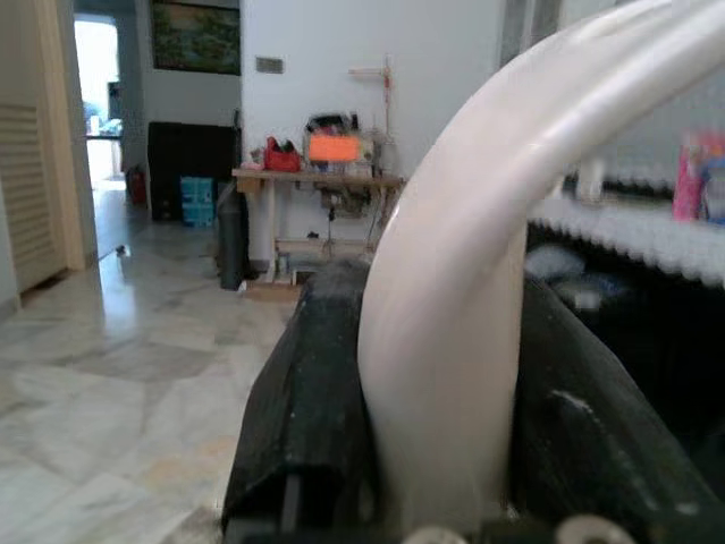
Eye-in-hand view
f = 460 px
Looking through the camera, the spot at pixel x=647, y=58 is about 72 millimetres away.
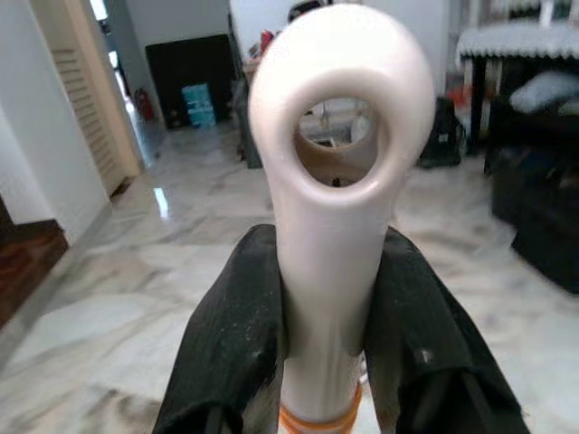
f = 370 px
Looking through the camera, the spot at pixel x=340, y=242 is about 63 millimetres away.
